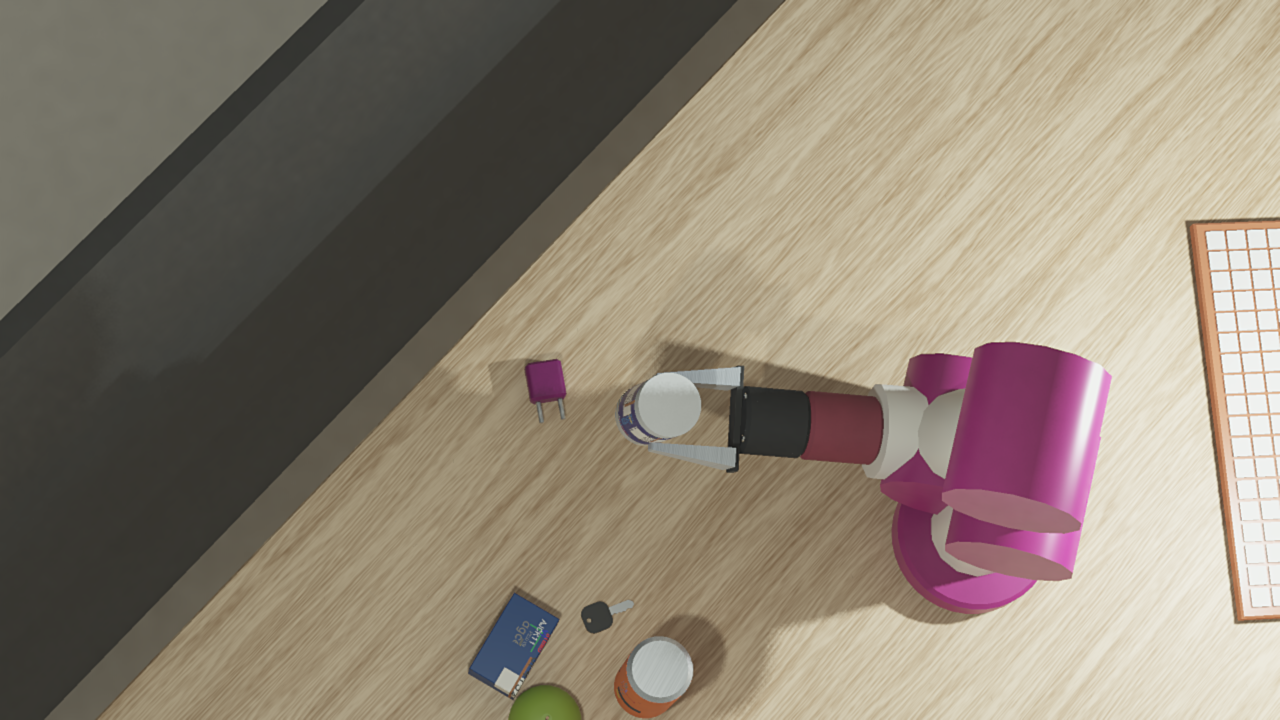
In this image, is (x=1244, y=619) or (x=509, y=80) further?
(x=509, y=80)

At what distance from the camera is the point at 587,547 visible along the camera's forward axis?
2100 mm

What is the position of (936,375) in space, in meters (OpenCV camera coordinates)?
(0.243, 0.013, 2.009)

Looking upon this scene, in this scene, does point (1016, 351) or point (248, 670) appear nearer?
point (1016, 351)

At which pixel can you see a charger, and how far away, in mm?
(546,385), 2111 mm

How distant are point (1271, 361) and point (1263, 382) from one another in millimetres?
20

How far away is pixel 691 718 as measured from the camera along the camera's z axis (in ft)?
6.802

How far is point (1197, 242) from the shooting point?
220.3 centimetres

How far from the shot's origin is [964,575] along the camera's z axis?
2088 mm

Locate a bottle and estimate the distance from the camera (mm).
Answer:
(658, 409), 1921 mm

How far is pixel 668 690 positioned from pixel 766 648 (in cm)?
17.4

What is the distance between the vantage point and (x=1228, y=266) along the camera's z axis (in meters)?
2.200

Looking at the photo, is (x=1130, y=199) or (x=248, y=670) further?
(x=1130, y=199)

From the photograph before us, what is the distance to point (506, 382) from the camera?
212.8 cm

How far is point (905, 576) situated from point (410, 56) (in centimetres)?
61.2

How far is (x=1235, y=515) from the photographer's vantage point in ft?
7.037

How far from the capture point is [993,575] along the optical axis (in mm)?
2091

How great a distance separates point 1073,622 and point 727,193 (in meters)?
0.484

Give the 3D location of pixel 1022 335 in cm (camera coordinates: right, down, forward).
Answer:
(34.0, -2.2, 218.2)
